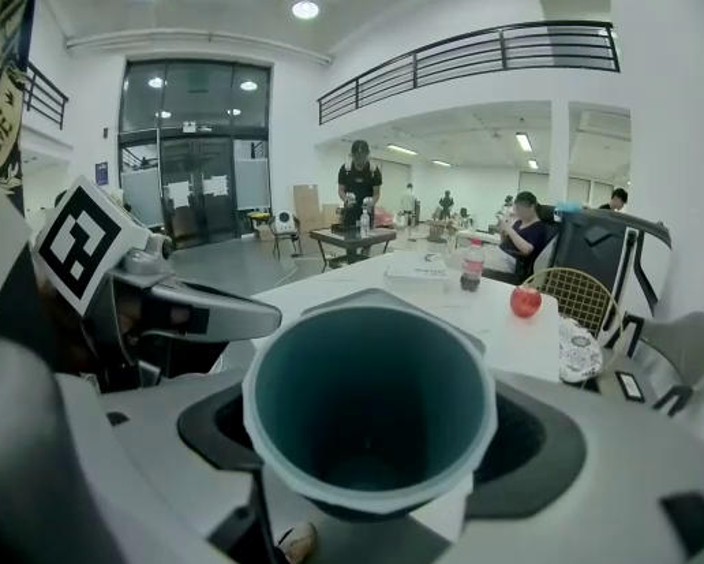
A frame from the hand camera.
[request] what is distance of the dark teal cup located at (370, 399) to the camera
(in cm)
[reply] ~10.5 centimetres
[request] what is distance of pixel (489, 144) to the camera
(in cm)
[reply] ~351.6 centimetres
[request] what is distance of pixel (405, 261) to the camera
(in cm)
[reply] ~67.8 centimetres
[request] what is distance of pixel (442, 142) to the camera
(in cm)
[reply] ~423.5 centimetres
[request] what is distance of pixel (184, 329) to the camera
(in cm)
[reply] ~12.8 centimetres
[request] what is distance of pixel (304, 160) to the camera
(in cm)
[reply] ~504.0 centimetres
